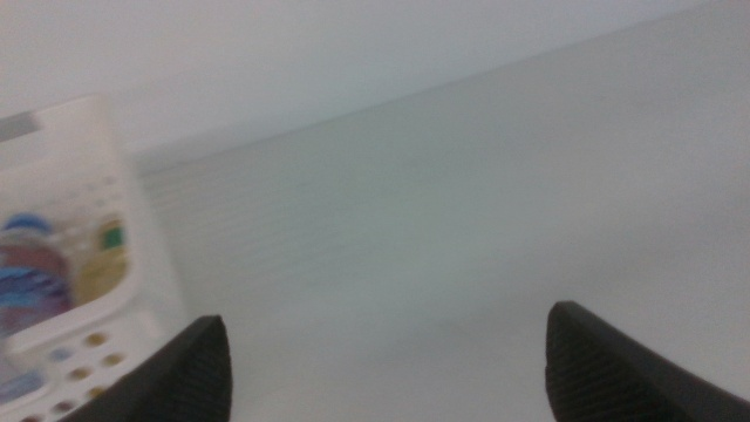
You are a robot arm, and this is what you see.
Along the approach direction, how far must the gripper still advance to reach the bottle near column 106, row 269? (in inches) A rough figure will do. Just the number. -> 11
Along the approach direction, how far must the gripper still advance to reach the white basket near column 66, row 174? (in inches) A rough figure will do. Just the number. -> 12
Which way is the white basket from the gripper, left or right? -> left
